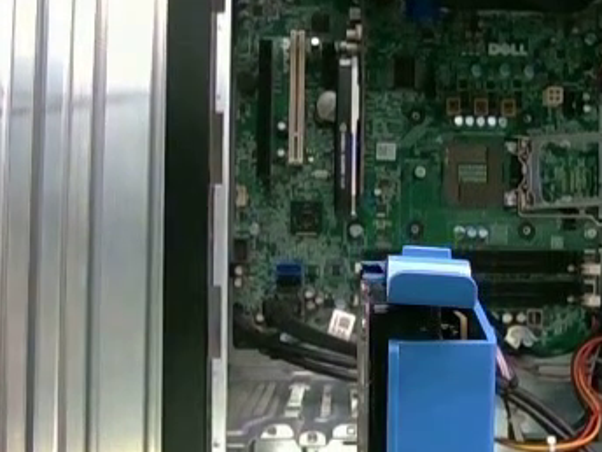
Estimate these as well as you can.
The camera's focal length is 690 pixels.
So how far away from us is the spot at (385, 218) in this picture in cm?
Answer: about 45.3 centimeters
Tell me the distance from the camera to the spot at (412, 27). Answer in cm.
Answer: about 45.6 centimeters
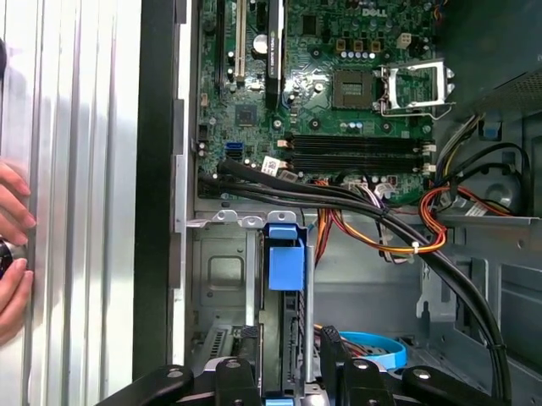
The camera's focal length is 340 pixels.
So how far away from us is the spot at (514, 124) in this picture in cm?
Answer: about 36.3 centimeters
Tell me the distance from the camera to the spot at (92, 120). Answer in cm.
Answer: about 35.3 centimeters
